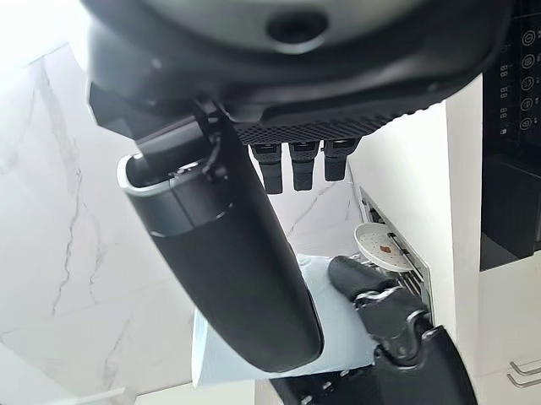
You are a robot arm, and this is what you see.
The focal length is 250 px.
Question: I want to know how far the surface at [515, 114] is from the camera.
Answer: 12.3 in

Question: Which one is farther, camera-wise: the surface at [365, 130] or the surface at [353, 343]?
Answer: the surface at [353, 343]

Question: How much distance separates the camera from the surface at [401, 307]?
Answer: 4.8 in

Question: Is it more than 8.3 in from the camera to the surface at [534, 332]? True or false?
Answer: true

